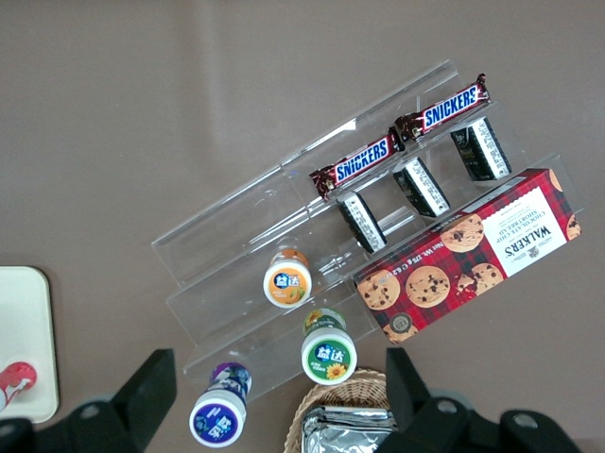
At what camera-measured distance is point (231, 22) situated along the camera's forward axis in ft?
1.792

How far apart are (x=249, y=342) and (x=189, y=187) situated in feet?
0.811

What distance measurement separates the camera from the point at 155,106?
0.558m

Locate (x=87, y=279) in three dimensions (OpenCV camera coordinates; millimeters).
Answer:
(-344, 88, 588)

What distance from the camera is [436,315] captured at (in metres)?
0.425

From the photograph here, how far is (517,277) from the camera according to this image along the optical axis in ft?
1.954

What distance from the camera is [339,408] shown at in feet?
1.906

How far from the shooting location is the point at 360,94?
0.561 meters

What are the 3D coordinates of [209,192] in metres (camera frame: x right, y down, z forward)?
(-0.151, -0.049, 0.574)

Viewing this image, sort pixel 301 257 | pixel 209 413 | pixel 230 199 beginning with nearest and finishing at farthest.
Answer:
pixel 209 413 → pixel 301 257 → pixel 230 199

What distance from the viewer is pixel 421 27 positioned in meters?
0.548

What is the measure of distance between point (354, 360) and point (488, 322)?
33.8 centimetres

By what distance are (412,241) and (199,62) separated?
1.302 ft

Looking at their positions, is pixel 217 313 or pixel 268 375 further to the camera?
pixel 217 313

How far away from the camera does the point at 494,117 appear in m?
0.491

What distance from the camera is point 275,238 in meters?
0.579

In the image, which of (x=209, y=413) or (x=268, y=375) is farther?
(x=268, y=375)

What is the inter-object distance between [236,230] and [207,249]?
0.055 metres

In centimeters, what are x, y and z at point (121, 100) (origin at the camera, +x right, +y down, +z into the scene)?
(-27.5, -18.2, 55.5)

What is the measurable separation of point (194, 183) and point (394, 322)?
35.4 centimetres

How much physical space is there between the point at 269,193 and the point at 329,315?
22.9 cm

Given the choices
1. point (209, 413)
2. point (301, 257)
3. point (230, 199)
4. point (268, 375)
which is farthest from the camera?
point (230, 199)

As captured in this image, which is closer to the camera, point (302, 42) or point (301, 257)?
point (301, 257)
